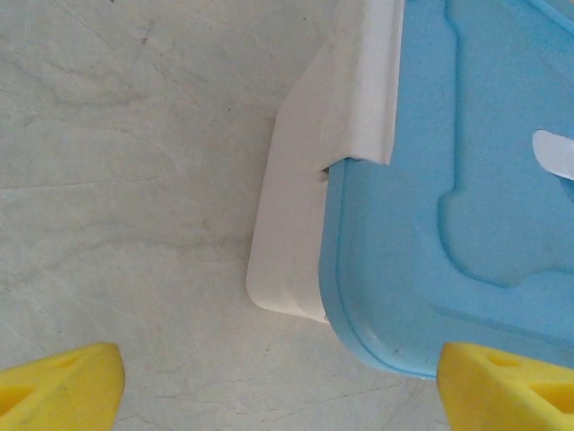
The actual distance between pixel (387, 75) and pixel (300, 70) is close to 22.9 cm.
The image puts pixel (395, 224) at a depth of 14.3 cm.
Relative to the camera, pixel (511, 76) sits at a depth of 20.3 cm.
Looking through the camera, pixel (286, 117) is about 30.6 cm away.
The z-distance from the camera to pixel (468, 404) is 8.0 cm.
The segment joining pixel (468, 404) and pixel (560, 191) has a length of 16.7 cm.
